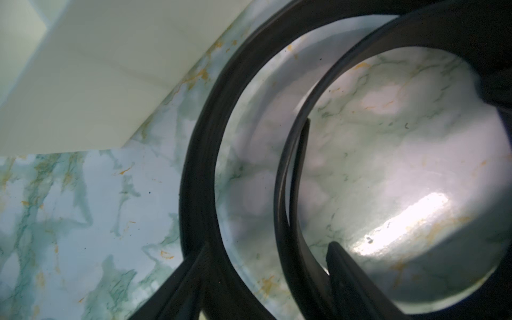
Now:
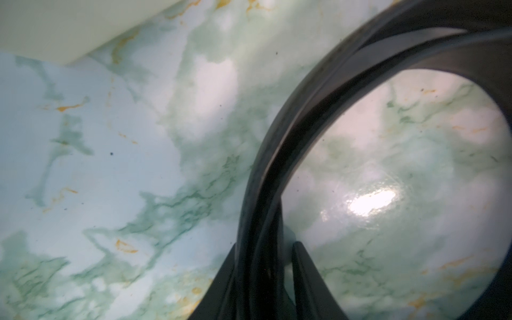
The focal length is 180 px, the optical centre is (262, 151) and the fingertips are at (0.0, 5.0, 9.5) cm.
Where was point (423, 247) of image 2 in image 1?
[382, 210]
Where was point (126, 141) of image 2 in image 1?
[156, 182]
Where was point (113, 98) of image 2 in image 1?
[146, 158]
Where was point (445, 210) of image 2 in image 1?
[388, 174]
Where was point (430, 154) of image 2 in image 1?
[355, 133]
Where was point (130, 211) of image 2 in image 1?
[165, 228]
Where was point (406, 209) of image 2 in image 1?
[353, 182]
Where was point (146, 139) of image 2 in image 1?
[166, 178]
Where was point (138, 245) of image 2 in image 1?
[173, 252]
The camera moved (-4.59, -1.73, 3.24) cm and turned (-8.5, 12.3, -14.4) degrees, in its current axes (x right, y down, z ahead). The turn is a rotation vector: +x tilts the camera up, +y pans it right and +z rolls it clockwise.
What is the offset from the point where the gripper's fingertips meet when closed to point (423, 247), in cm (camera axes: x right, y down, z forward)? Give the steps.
Same point in image 1: (382, 210)
Lens distortion: small
Corrected for the turn = (382, 210) rotated by (8.5, -12.3, 14.4) degrees = (317, 197)
Shift in x = 317 - 423 = -106 px
Pixels from centre = 317 - 262 = 55 px
Depth = (focal length * move right - pixels from centre * move ahead) / shift = (180 * (-4.59) - 55 * 3.24) / (-106) = (-826.2 - 178.2) / (-106) = -1004.4 / (-106) = 9.5 cm
Right of the camera: about 8.6 cm
Down from the camera: about 4.7 cm
Offset = (right, down, depth) - fingertips = (8.6, 4.7, 9.5) - (0.0, 5.0, 9.5) = (8.6, -0.3, 0.0) cm
Between the fingers? no
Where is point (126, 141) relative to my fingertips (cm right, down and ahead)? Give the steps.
Same point in image 1: (156, 182)
Lens distortion: small
Corrected for the turn = (156, 182) rotated by (8.5, -12.3, 14.4) degrees = (94, 121)
Shift in x = 94 - 126 = -32 px
Pixels from centre = 94 - 262 = -168 px
Depth = (focal length * move right - pixels from centre * move ahead) / shift = (180 * (-4.59) - (-168) * 3.24) / (-32) = (-826.2 - (-544.32)) / (-32) = -281.88 / (-32) = 8.8 cm
Right of the camera = (x - centre x) * depth / focal length = (126 - 262) * 8.8 / 180 = -6.6 cm
Down from the camera = (y - centre y) * depth / focal length = (141 - 151) * 8.8 / 180 = -0.5 cm
Offset = (right, down, depth) - fingertips = (-6.6, -0.5, 8.8) - (0.0, 5.0, 9.5) = (-6.6, -5.5, -0.7) cm
Between the fingers? no
